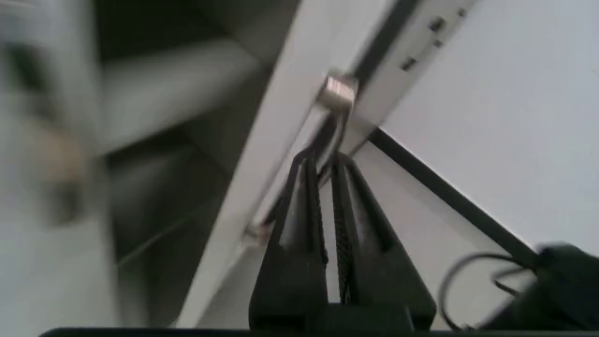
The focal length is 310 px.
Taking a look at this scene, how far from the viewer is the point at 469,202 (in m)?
0.936

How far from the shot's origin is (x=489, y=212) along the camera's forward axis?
0.915m

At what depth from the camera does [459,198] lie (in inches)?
37.40

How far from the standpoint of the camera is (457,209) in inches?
37.94

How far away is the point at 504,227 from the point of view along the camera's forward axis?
90.7cm
